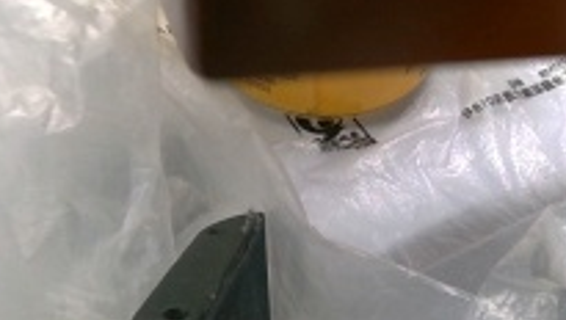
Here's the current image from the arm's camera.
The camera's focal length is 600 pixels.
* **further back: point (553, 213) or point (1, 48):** Point (1, 48)
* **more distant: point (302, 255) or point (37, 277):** Point (37, 277)
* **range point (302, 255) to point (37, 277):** 0.058 meters
